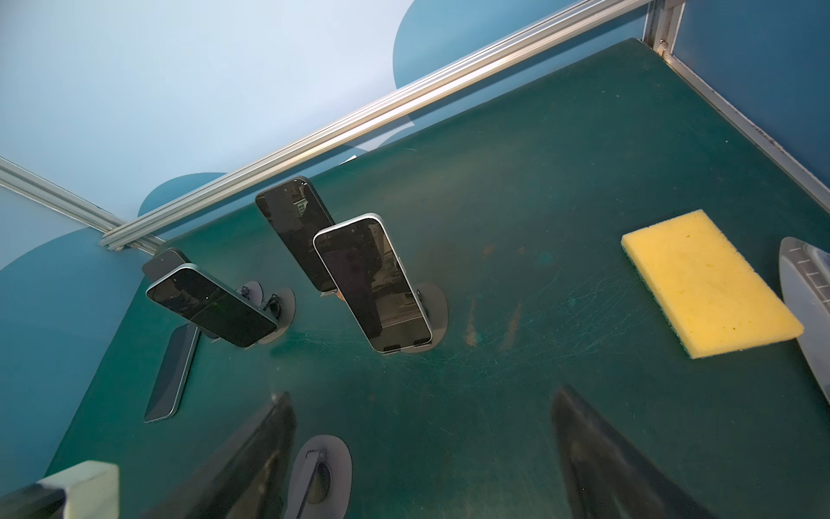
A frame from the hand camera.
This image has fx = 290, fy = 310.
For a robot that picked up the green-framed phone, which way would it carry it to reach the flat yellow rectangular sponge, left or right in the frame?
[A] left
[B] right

[B] right

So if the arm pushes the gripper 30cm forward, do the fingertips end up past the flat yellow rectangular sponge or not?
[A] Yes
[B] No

[A] Yes

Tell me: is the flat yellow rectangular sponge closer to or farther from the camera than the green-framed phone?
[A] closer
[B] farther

[A] closer

